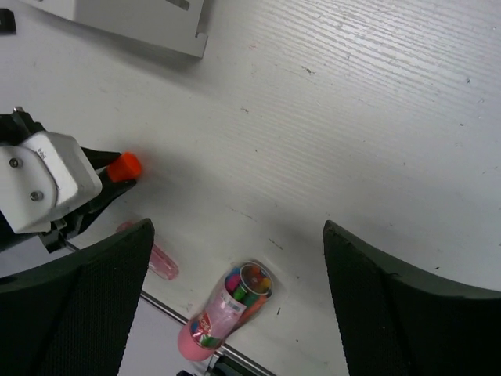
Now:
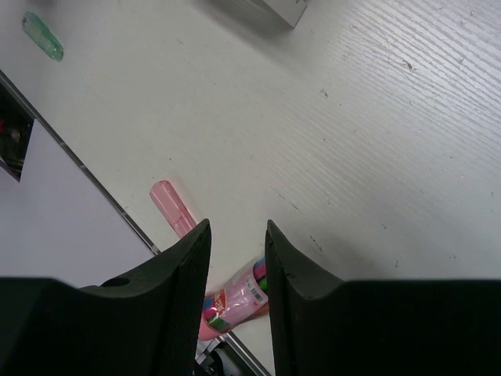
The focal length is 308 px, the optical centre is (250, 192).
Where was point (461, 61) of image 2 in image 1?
[348, 58]
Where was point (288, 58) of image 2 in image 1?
[205, 85]
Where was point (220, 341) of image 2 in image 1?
[219, 356]
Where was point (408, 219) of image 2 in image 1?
[345, 202]
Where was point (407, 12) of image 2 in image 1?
[293, 26]
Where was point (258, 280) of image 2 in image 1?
[232, 292]
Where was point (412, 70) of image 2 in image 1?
[311, 73]
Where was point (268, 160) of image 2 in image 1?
[213, 180]
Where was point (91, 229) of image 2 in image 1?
hidden
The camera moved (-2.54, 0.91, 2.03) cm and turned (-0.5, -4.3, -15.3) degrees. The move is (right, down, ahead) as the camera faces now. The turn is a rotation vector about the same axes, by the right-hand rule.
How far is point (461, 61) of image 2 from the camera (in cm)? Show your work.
Same point in image 1: (348, 58)
Lens distortion: small
Corrected for the turn = (348, 58) rotated by (0.5, 4.3, 15.3) degrees = (408, 85)
Parallax in x = 408 - 461 = -53 px
Pixels from centre = 408 - 250 = 158 px
Depth = (focal length * move right - pixels from centre * move ahead) / parallax = (308 * (-2.54) - 158 * 2.03) / (-53) = (-782.32 - 320.74) / (-53) = -1103.06 / (-53) = 20.8 cm
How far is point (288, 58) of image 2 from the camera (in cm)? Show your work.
Same point in image 1: (205, 85)
Lens distortion: small
Corrected for the turn = (205, 85) rotated by (0.5, 4.3, 15.3) degrees = (258, 77)
Parallax in x = 258 - 288 = -30 px
Pixels from centre = 258 - 250 = 8 px
Depth = (focal length * move right - pixels from centre * move ahead) / parallax = (308 * (-2.54) - 8 * 2.03) / (-30) = (-782.32 - 16.24) / (-30) = -798.56 / (-30) = 26.6 cm
